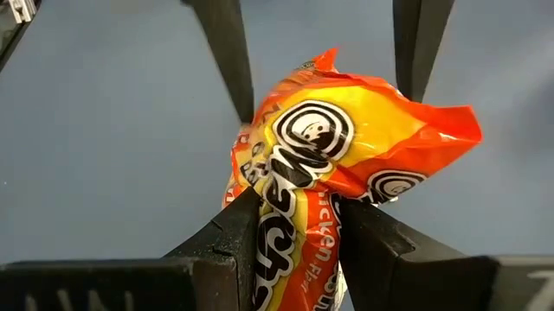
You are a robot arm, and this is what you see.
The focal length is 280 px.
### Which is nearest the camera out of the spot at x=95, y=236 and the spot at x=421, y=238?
spot at x=421, y=238

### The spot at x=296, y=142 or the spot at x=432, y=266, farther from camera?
spot at x=296, y=142

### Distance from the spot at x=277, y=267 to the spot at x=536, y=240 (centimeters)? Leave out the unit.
17.1

